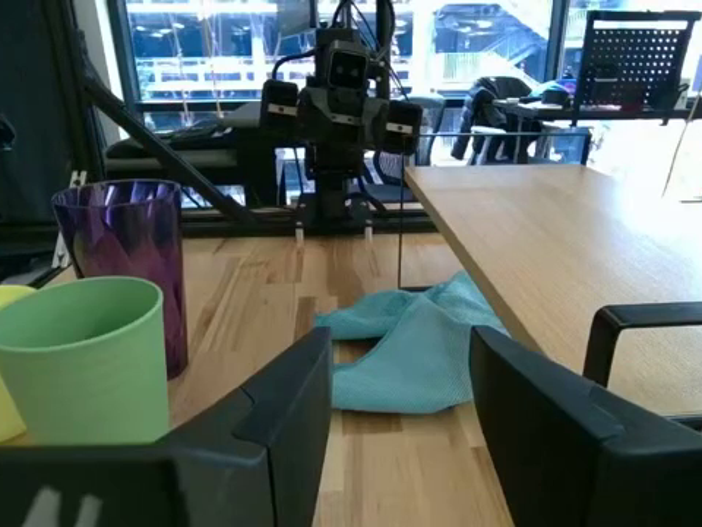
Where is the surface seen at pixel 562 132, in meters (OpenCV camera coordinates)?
(1.091, -0.676, 2.423)

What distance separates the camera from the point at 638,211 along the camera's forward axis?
1.110ft

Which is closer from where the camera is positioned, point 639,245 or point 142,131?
point 639,245

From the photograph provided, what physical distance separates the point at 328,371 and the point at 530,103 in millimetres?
2682

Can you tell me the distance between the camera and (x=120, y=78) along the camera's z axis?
3.279m

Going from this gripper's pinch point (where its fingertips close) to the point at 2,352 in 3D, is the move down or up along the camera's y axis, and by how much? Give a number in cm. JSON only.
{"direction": "down", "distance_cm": 2.2}

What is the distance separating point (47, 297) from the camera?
0.923 feet

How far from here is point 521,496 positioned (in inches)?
3.14

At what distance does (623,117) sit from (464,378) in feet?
7.335

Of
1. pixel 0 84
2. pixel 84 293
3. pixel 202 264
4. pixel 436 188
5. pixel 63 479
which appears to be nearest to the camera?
pixel 63 479

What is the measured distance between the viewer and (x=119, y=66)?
3255 millimetres

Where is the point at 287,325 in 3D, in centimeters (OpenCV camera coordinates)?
(-6.4, 6.3, 48.9)

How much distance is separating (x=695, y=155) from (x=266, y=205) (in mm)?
3612

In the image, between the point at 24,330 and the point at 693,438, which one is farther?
the point at 24,330

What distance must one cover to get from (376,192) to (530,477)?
30.31 inches

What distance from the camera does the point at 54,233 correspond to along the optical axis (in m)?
0.751

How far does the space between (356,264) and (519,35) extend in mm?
3351

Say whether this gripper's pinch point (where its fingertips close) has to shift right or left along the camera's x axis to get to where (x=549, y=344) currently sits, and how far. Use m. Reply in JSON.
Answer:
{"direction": "right", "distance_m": 0.061}

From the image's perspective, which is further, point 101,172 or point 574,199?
point 101,172

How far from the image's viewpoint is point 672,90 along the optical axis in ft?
6.744

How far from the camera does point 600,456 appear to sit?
58mm

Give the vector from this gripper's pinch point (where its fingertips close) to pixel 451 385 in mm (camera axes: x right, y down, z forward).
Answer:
(64, 75, 256)

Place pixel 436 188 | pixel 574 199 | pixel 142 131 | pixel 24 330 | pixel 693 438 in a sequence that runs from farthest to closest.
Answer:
pixel 142 131
pixel 436 188
pixel 574 199
pixel 24 330
pixel 693 438

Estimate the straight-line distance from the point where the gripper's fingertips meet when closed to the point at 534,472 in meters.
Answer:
0.040

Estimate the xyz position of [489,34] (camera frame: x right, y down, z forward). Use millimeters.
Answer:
(974, -1610, 3315)

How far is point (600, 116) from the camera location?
2.132 metres

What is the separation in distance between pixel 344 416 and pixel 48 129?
290.7cm
